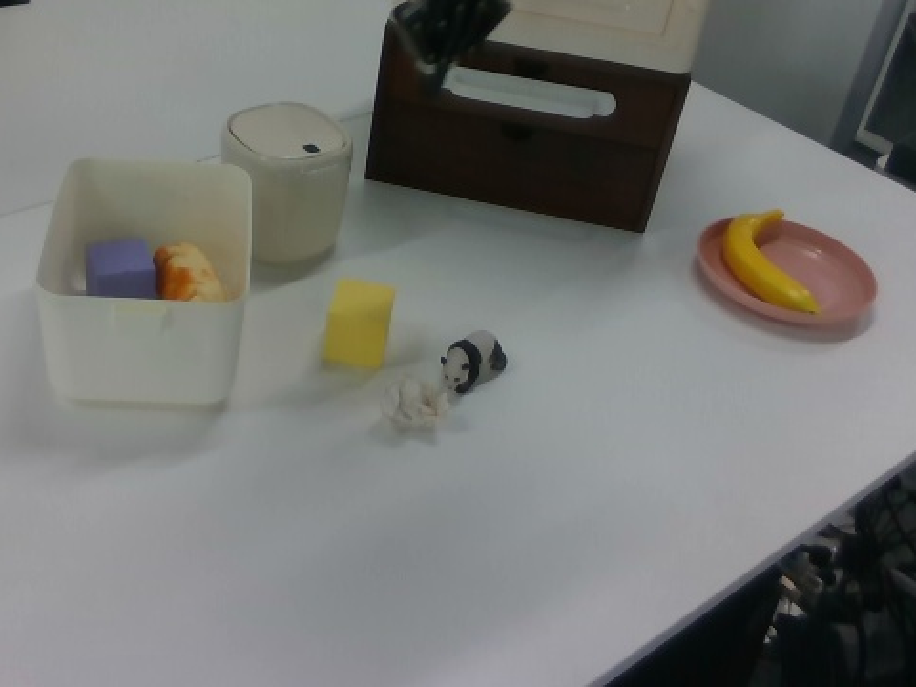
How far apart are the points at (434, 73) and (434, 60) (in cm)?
1.6
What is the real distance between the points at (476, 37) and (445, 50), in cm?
3.6
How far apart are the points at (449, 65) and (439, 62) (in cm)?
1.7
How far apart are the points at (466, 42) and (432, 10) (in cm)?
7.0
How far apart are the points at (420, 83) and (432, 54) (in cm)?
4.1
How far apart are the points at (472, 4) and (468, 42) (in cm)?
4.6
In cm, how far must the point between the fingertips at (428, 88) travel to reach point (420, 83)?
1.8
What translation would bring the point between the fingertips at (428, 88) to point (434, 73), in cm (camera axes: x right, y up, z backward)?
0.3, 1.1, 2.3
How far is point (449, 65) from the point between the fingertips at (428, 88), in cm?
3.4
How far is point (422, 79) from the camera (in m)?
1.065
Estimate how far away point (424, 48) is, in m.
1.024
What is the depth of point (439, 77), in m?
1.071
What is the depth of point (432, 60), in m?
1.049
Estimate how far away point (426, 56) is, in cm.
103.2
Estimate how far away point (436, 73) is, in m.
1.059
